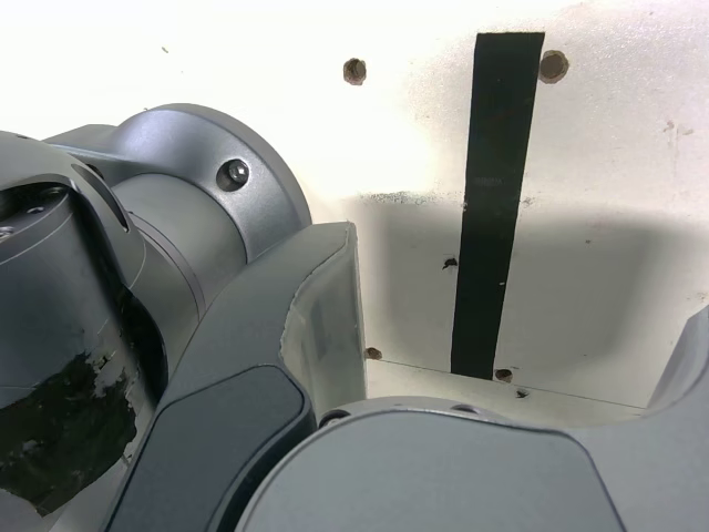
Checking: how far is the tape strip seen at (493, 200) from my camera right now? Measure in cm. 16.2 centimeters
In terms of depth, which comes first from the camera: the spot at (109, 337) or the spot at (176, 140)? the spot at (109, 337)
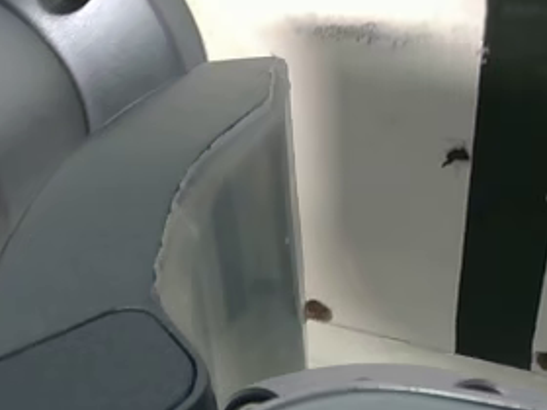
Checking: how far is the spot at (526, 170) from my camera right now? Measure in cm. 17.1 centimeters
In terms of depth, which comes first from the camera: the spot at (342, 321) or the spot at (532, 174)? the spot at (532, 174)
